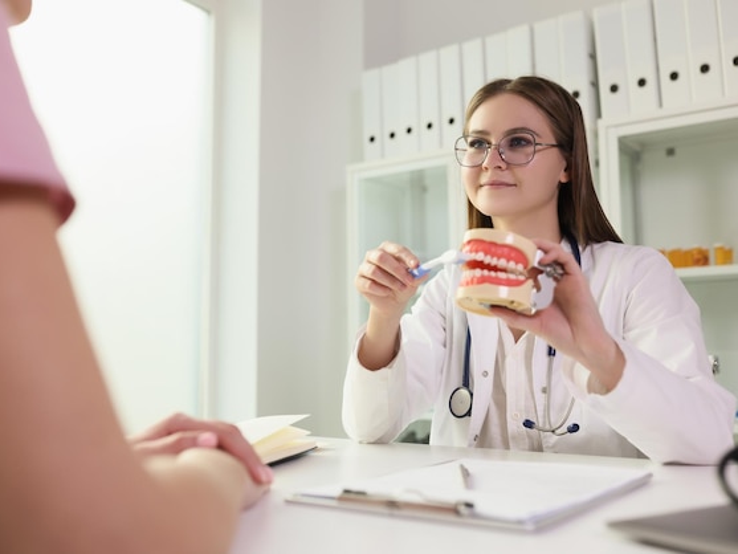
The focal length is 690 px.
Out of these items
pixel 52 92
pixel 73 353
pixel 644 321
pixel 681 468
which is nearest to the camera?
pixel 73 353

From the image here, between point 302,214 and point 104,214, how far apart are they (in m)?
0.92

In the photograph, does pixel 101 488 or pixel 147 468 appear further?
pixel 147 468

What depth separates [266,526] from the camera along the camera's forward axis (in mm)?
704

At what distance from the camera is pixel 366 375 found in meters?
1.48

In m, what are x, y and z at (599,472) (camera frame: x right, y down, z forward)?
(0.30, 0.26, 0.92)

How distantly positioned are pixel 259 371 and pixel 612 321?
1.73 meters

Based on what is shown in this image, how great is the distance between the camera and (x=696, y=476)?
1003 mm

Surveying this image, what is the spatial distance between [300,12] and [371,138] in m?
0.75

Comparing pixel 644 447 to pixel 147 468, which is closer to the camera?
pixel 147 468

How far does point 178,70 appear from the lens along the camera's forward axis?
2.98 meters

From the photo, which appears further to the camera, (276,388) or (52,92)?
(276,388)

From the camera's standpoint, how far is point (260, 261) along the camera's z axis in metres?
2.92

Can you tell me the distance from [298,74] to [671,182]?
1.68 m

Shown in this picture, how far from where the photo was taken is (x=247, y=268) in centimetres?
293

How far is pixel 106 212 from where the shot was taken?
2586 millimetres

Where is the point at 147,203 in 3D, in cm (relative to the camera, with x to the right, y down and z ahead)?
(-89, -30, 278)

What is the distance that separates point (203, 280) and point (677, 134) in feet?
6.34

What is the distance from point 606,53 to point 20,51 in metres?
1.99

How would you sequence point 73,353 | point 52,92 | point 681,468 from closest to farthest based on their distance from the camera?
1. point 73,353
2. point 681,468
3. point 52,92

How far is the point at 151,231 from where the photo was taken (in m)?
2.80

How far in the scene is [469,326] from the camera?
164 centimetres

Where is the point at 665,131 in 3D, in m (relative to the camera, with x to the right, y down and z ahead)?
(0.98, -0.48, 2.29)
